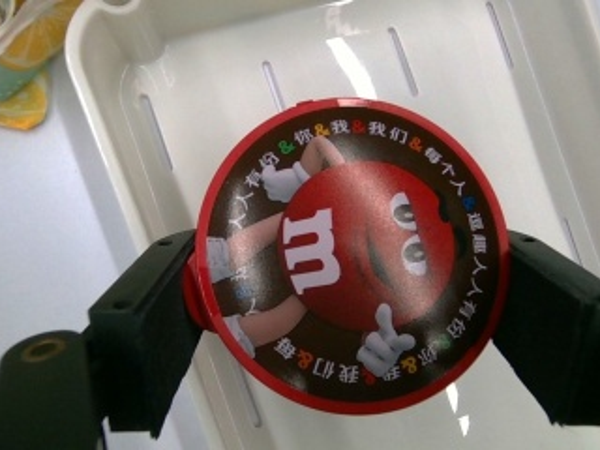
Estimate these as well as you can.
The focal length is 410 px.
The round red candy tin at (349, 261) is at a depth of 8.2 cm.
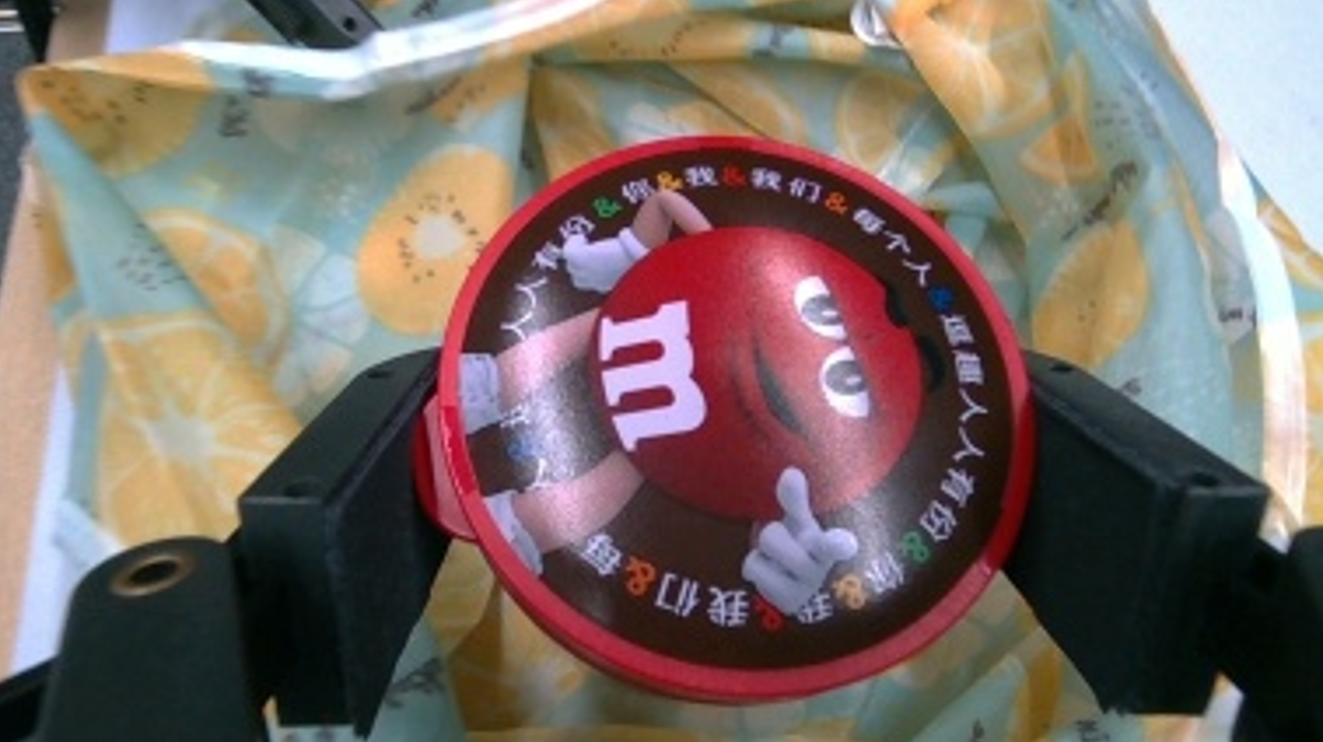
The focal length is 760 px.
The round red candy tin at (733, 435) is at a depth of 8.0 cm.
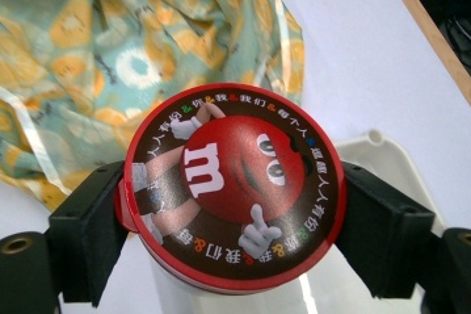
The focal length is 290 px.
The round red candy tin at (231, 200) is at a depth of 8.0 cm.
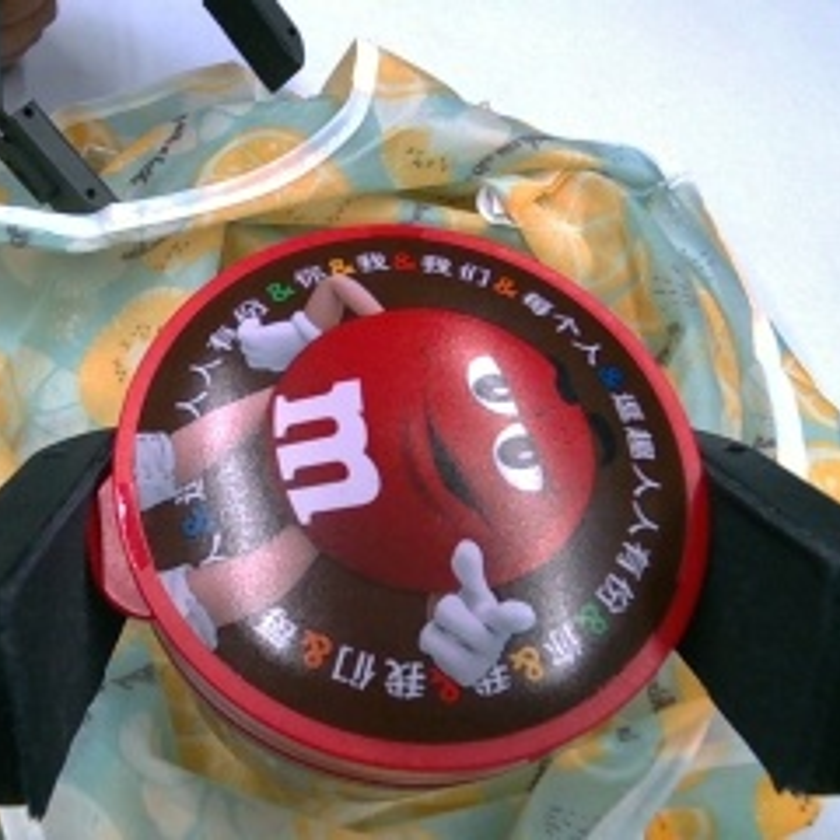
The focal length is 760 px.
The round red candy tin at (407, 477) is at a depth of 8.2 cm.
